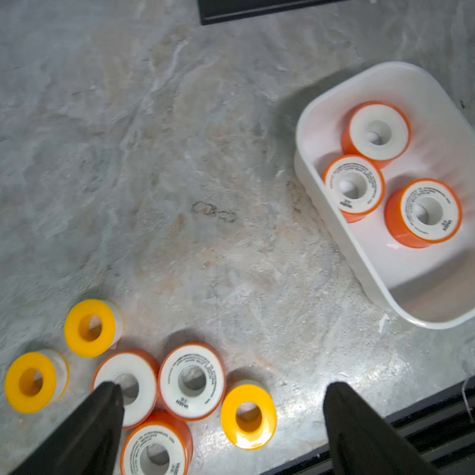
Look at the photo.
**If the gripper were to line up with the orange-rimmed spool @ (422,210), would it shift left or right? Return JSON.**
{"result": "right"}

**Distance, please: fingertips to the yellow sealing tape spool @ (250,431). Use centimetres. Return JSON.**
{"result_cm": 23.2}

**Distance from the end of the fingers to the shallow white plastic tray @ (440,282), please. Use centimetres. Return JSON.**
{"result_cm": 32.0}

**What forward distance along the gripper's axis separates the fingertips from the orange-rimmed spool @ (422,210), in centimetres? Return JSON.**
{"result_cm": 23.8}

